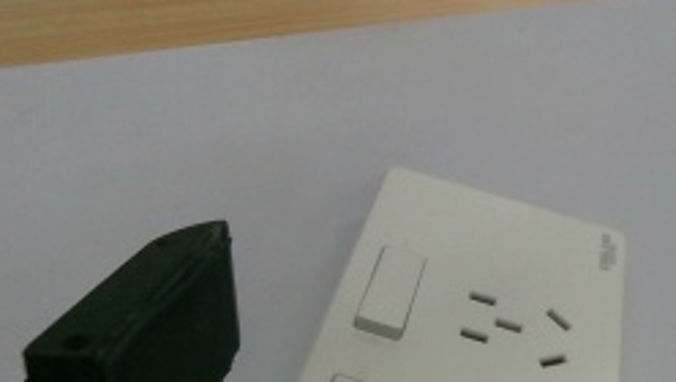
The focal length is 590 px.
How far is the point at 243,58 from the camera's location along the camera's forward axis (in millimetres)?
280

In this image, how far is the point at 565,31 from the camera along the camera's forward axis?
30.5 cm

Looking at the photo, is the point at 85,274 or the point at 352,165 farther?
the point at 352,165

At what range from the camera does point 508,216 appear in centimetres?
19.2

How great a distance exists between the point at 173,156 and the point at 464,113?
0.405 ft

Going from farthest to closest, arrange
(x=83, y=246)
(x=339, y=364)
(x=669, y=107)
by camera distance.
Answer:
1. (x=669, y=107)
2. (x=83, y=246)
3. (x=339, y=364)

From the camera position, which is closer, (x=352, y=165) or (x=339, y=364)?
(x=339, y=364)

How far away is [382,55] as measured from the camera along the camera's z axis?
285 millimetres

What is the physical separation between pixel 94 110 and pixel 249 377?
0.13 metres

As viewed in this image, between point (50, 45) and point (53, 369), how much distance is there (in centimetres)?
28.5

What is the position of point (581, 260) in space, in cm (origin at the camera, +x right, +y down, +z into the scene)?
(7.9, 2.2, 18.2)

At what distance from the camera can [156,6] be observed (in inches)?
13.29

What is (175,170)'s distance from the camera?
23.5cm

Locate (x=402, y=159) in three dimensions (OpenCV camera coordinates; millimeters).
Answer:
(27, -13, 242)

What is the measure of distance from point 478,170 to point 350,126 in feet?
0.19

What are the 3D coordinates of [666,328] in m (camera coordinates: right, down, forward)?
(0.116, 0.048, 0.193)

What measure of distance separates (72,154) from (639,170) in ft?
0.75

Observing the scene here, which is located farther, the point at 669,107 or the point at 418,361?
the point at 669,107

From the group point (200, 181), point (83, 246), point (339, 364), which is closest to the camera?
point (339, 364)

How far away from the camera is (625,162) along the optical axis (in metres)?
0.24

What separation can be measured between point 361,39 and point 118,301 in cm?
23.8

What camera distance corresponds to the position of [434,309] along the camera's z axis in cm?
16.9

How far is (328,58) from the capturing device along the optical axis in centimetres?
28.2
